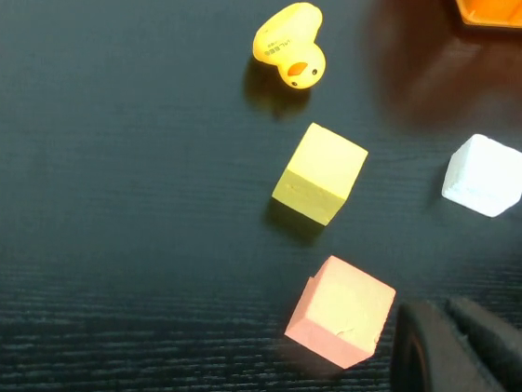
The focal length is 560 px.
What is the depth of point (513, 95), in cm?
40.6
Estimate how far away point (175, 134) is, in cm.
34.5
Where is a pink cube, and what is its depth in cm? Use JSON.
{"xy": [341, 312], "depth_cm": 26.6}
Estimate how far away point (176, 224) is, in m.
0.318
